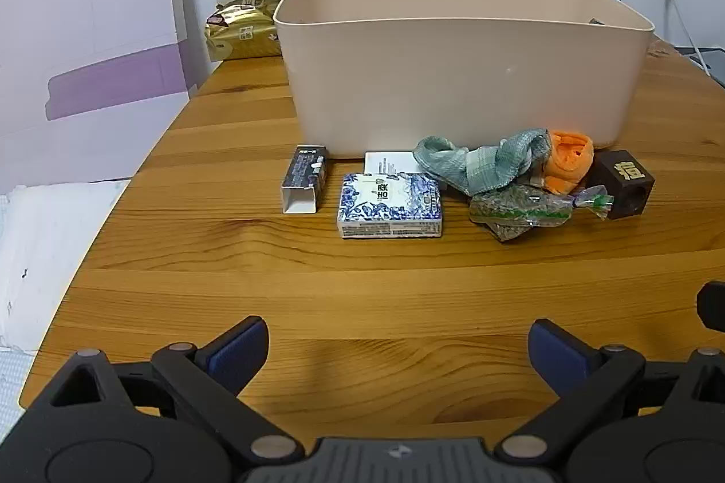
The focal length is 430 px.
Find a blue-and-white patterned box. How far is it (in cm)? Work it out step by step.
Pixel: (390, 206)
Endpoints: (338, 206), (441, 205)
Apparent size = sqrt((441 - 338)**2 + (206 - 205)**2) = 103 px
Actual size ~ 6.5 cm
Distance = focal length * actual size / apparent size = 430 * 6.5 / 103 = 27.1 cm
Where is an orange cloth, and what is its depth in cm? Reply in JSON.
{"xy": [569, 156], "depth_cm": 30.4}
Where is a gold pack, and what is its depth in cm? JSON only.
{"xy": [241, 33], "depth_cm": 52.3}
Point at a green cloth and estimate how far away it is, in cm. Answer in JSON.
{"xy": [479, 162], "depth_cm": 26.2}
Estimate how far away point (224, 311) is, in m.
0.238
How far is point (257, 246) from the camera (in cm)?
27.8
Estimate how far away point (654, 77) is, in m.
0.493
